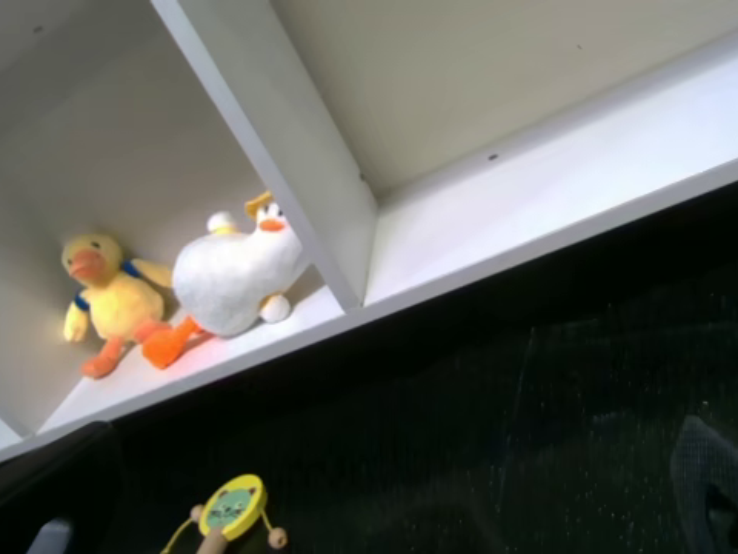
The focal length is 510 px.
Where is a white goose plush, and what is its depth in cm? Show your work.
Pixel: (236, 270)
Edges: (197, 239), (236, 333)
Size in pixels = √((236 - 197)² + (333 - 239)²) = 102 px
Real size ≈ 7.5 cm
Depth = focal length · real size / size in pixels = 510 · 7.5 / 102 = 37.5 cm
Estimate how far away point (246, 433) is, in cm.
43.5
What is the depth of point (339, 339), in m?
0.486
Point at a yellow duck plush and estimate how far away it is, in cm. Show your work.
Pixel: (120, 300)
Edges: (115, 241), (118, 361)
Size in pixels = √((118 - 115)² + (361 - 241)²) = 120 px
Real size ≈ 11.7 cm
Depth = focal length · real size / size in pixels = 510 · 11.7 / 120 = 49.7 cm
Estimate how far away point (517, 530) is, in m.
0.250
